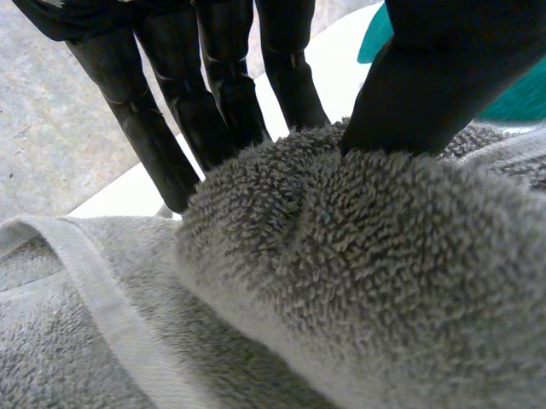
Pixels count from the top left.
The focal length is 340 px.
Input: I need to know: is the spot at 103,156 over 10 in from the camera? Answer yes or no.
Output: Yes.
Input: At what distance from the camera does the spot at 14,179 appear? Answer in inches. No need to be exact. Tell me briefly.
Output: Roughly 21 in.
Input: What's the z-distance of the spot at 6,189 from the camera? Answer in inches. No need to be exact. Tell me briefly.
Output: The spot at 6,189 sits about 20 in away.
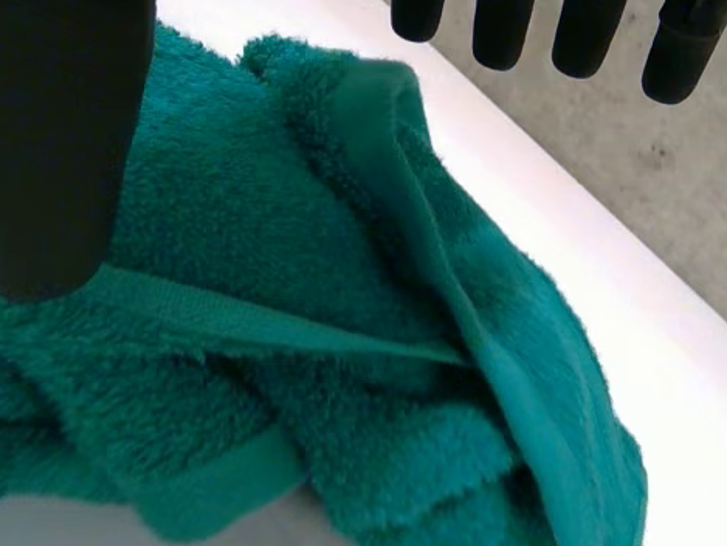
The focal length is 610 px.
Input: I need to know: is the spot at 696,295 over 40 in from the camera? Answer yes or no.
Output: No.
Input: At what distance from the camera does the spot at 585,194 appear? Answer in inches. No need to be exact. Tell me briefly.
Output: Roughly 23 in.
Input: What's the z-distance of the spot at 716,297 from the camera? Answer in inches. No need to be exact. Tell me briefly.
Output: The spot at 716,297 sits about 24 in away.
